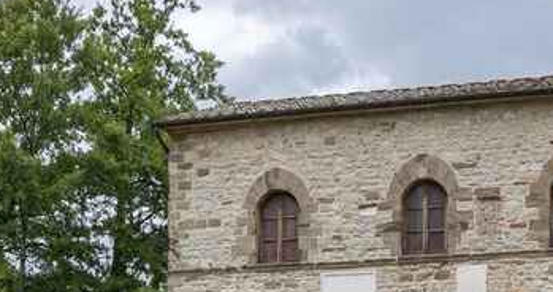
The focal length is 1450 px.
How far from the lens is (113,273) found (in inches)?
1351

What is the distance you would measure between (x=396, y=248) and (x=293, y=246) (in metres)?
2.08

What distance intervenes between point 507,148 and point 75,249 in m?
12.6

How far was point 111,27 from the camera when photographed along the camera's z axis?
3722 centimetres

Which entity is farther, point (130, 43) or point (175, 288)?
point (130, 43)

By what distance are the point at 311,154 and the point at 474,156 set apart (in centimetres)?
308

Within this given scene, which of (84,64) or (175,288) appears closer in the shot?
(175,288)

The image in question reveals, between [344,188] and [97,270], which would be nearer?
[344,188]

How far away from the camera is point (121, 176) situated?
3319 centimetres

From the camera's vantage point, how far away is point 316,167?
2574 centimetres

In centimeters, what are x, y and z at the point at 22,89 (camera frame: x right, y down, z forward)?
(-581, -128, 3369)

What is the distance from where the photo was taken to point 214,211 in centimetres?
2664

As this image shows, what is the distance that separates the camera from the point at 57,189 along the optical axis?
32.1 metres

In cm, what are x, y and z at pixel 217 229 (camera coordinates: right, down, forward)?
(-107, 152, 2653)

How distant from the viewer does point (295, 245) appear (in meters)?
25.8

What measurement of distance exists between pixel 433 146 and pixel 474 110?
0.95 m

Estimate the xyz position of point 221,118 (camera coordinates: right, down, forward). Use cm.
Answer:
(-101, -50, 2653)

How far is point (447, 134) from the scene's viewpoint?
2473 cm

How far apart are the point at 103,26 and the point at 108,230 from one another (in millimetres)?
6046

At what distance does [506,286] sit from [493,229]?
1.00 meters

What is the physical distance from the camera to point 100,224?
33968mm
